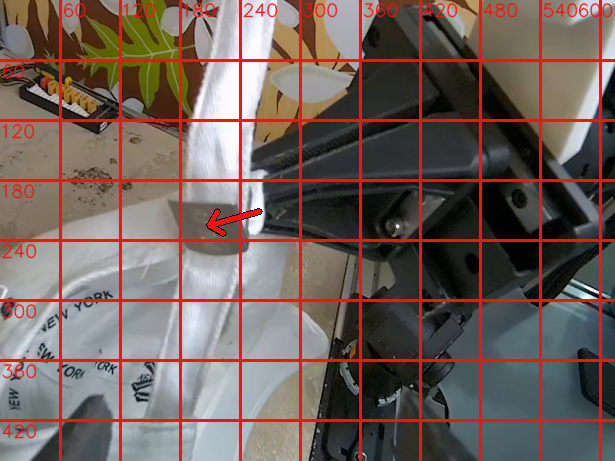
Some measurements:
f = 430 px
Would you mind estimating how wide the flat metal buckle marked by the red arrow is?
0.019 meters
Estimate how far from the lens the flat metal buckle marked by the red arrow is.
0.113 meters
